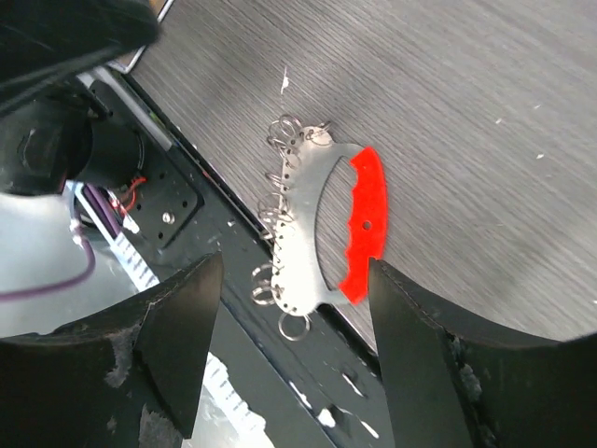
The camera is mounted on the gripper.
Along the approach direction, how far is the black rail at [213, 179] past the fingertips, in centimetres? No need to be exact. 17cm.
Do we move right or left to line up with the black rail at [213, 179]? Left.
